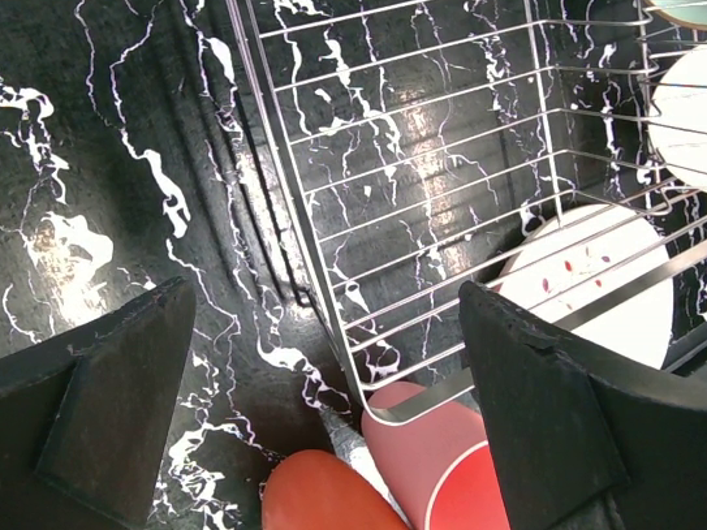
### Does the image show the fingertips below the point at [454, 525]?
no

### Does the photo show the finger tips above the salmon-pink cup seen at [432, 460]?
yes

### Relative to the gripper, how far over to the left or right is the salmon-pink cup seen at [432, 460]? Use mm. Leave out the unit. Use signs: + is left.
-55

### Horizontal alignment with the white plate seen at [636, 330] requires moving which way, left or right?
right

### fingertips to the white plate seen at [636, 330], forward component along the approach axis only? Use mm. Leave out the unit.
137

